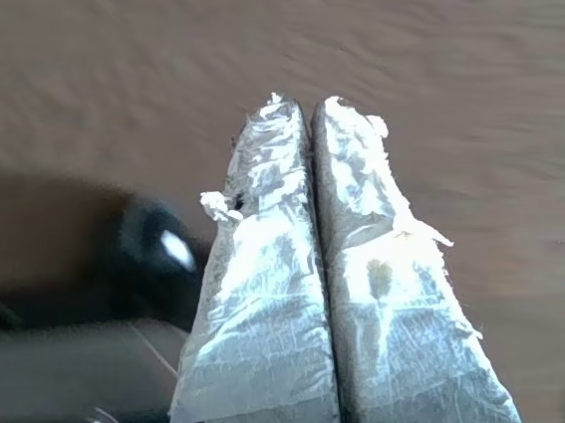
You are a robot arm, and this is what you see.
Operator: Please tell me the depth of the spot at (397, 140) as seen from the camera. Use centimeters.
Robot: 65.2 cm
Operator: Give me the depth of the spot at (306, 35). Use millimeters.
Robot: 608 mm
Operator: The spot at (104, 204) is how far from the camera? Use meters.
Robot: 0.754 m
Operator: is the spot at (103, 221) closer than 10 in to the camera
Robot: No
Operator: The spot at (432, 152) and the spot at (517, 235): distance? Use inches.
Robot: 5.3 in
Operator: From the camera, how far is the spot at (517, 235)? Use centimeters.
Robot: 69.3 cm
